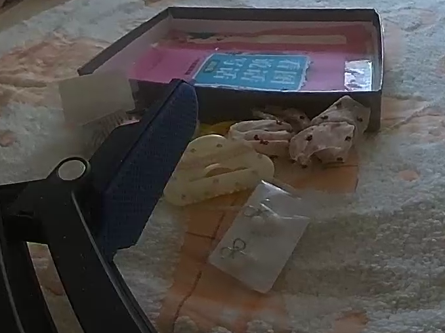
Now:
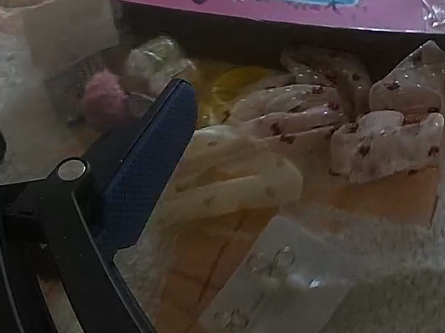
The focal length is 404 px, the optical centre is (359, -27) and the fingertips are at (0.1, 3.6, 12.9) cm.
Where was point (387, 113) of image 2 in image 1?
[322, 125]
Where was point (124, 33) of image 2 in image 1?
[139, 101]
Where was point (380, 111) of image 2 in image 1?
[317, 125]
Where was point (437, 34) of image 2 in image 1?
[351, 92]
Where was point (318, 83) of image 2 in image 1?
[278, 120]
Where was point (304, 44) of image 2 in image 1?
[266, 105]
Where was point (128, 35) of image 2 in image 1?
[142, 103]
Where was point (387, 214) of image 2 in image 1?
[326, 189]
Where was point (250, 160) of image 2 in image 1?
[240, 156]
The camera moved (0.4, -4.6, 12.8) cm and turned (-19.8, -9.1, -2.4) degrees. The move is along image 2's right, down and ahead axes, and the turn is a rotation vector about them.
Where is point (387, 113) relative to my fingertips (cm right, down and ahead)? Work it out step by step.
In image 1: (322, 125)
Lens distortion: small
Corrected for the turn = (322, 125) rotated by (19.8, 9.1, 2.4) degrees = (384, -22)
Disparity in y = -22 − 113 = -135 px
Pixels from centre = -22 − (-27) = 5 px
Depth = (focal length × move down − pixels from centre × move ahead) / disparity = (404 × (-4.6) − 5 × 12.8) / (-135) = (-1858.4 − 64) / (-135) = -1922.4 / (-135) = 14.2 cm
Right of the camera ≈ 1.1 cm
Down from the camera ≈ 5.2 cm
From the fingertips = (right, down, depth) − fingertips = (1.1, 5.2, 14.2) − (0.1, 3.6, 12.9) = (1.0, 1.6, 1.3) cm
Is that point where the fingertips would close? maybe
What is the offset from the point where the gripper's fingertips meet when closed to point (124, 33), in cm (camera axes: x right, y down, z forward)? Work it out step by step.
In image 1: (139, 101)
Lens distortion: too large to triangulate
Depth ≈ 23.0 cm
Right of the camera ≈ -15.4 cm
Down from the camera ≈ 3.9 cm
From the fingertips = (right, down, depth) − fingertips = (-15.4, 3.9, 23.0) − (0.1, 3.6, 12.9) = (-15.5, 0.3, 10.1) cm
Is that point where the fingertips would close? no
